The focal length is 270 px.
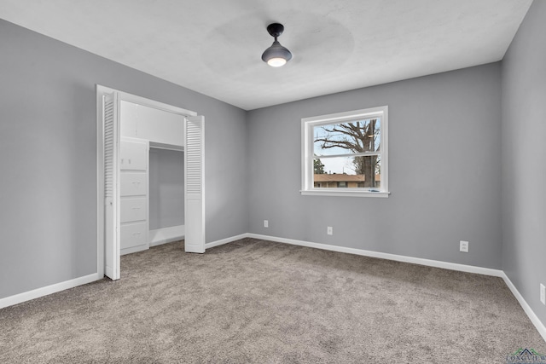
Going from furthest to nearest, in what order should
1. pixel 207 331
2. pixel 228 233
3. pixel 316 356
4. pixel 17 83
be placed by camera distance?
1. pixel 228 233
2. pixel 17 83
3. pixel 207 331
4. pixel 316 356

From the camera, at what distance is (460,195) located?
329 centimetres

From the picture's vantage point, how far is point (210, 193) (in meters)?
4.45

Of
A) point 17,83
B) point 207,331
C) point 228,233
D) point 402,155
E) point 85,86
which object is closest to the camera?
point 207,331

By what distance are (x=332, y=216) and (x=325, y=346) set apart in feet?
8.51

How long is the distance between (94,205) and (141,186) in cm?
145

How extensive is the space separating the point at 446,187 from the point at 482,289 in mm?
1217

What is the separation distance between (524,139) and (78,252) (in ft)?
14.5

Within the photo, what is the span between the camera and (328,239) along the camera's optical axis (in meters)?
4.29

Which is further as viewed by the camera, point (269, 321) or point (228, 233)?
point (228, 233)

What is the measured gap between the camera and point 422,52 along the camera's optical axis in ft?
9.50

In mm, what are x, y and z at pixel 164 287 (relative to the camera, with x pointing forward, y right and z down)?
(2775, -1127, 1097)

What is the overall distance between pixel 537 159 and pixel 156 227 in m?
5.38

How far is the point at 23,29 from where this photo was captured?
8.09 feet

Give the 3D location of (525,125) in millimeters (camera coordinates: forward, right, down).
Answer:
(2283, 2150, -480)

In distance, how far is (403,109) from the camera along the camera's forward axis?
3658mm

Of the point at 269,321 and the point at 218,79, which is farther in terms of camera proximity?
the point at 218,79

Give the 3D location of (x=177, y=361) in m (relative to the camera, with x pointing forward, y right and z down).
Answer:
(1.63, -0.59, 1.10)

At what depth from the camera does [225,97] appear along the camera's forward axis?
14.7ft

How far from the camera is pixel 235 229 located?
495 cm

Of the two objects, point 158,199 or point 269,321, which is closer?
point 269,321

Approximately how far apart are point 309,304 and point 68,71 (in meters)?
3.34

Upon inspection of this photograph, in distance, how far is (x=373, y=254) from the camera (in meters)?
3.87
